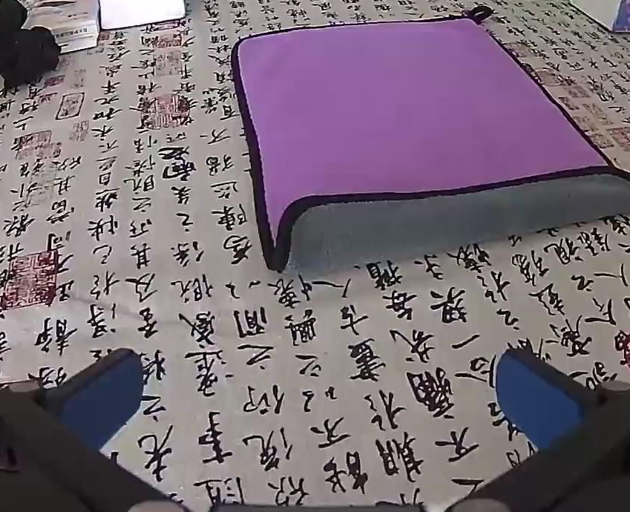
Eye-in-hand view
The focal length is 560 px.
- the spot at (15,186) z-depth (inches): 15.5
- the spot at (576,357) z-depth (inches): 11.9
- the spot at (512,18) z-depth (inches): 24.4
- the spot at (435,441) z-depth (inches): 10.6
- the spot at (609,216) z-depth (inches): 14.9
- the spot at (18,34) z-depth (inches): 18.9
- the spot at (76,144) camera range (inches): 16.9
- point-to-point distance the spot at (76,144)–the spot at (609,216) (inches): 17.0
